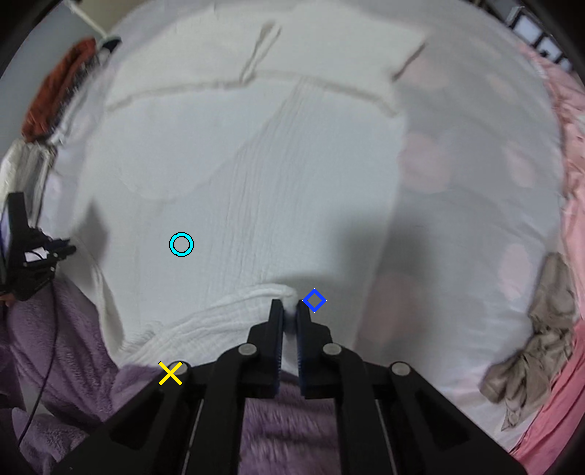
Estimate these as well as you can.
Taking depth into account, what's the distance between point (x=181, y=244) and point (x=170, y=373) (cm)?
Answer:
18.8
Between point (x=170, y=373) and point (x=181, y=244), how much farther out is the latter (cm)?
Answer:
16.5
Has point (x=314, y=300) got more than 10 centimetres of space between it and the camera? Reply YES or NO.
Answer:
YES
